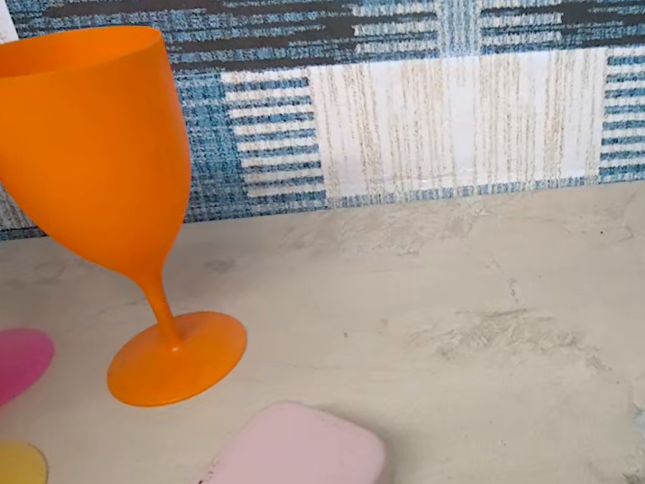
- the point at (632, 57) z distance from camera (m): 0.434
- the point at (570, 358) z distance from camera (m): 0.302
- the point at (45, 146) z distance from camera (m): 0.259
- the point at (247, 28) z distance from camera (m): 0.474
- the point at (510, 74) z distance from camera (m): 0.457
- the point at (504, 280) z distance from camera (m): 0.375
